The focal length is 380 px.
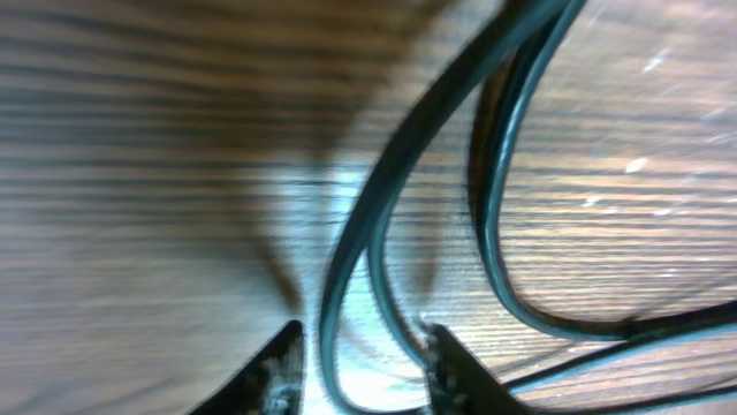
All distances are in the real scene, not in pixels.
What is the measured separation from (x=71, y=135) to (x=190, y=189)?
1.9 cm

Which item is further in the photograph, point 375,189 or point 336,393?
point 336,393

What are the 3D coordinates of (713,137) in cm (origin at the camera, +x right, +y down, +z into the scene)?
(6.6, -1.3, 7.1)

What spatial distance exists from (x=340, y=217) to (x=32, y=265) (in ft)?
0.208

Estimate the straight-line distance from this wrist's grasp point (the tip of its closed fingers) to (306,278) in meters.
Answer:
0.024

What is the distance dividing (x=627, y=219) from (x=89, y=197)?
0.360ft

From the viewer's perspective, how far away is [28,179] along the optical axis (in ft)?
0.203

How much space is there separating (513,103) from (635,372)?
0.470ft

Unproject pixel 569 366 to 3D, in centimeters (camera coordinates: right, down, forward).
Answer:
(7.3, 5.8, 13.5)

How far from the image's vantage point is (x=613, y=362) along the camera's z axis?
0.138m

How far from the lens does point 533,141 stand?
0.067m

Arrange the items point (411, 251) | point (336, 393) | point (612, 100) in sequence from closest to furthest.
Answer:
1. point (612, 100)
2. point (411, 251)
3. point (336, 393)

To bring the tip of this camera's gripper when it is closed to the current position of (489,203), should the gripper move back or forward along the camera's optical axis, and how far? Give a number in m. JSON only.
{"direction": "back", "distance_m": 0.021}

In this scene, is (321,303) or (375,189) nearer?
(375,189)

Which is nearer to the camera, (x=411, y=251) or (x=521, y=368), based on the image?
(x=411, y=251)

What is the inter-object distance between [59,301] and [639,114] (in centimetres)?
12.5

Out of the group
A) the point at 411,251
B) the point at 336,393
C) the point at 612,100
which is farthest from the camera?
the point at 336,393

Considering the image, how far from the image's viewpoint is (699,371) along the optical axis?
152mm

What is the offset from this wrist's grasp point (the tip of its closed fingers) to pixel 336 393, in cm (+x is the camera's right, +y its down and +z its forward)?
(-1.0, 2.9, 3.1)

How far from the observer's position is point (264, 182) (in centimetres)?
6.7

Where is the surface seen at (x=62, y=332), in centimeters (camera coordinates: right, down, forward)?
(-7.6, 3.1, 9.1)

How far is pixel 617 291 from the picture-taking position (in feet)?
0.342

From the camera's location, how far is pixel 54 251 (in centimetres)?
7.3

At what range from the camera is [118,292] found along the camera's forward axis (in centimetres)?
8.3

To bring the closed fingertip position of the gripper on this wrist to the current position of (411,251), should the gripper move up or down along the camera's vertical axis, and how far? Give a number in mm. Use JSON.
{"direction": "up", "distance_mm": 24}

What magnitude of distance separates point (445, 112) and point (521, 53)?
0.046 feet

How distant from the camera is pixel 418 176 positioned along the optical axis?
7.0 cm
